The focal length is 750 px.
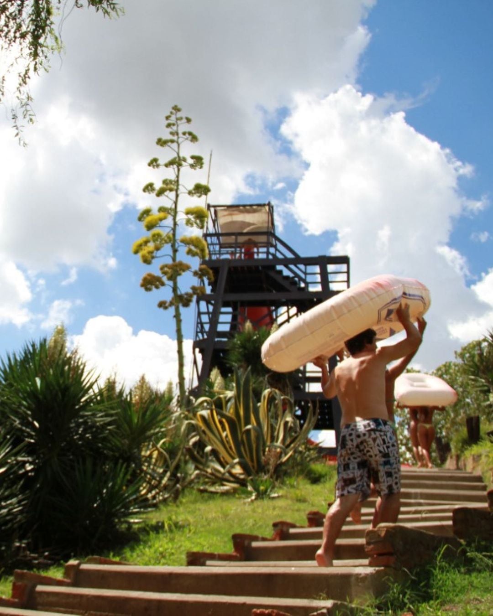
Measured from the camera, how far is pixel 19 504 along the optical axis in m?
7.40

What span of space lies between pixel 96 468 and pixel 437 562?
15.1 ft

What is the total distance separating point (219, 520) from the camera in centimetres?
809

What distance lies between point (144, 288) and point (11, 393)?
7.04 m

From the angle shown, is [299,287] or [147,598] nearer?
[147,598]

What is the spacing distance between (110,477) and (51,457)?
643 mm

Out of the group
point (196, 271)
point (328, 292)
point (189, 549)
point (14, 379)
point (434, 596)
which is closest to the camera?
point (434, 596)

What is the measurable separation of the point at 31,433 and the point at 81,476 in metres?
0.78

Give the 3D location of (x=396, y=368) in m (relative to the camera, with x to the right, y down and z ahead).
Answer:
(1.08, 0.43, 5.39)

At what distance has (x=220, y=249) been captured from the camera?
90.6 feet

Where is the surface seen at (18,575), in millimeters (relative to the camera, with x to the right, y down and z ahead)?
(-1606, 1891, 5305)

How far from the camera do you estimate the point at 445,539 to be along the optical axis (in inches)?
179

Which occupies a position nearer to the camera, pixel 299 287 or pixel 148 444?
pixel 148 444

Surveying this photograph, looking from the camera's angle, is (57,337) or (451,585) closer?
(451,585)

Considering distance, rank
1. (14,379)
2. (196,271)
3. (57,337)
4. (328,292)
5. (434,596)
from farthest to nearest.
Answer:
(328,292)
(196,271)
(57,337)
(14,379)
(434,596)

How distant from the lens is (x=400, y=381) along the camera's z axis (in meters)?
12.4

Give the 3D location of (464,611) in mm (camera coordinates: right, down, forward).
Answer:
(1030, 1432, 3547)

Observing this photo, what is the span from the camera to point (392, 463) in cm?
467

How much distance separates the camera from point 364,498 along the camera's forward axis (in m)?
4.63

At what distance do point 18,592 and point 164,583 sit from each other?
43.0 inches

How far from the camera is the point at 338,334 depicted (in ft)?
19.5

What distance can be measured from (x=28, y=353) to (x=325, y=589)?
5603 mm

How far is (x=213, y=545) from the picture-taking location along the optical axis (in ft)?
23.1
